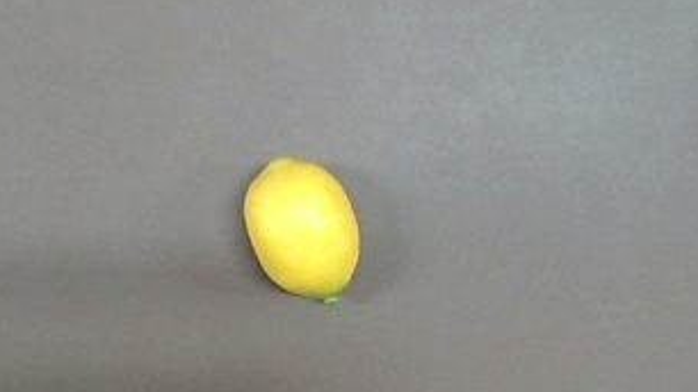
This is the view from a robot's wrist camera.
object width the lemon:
6.5 cm.
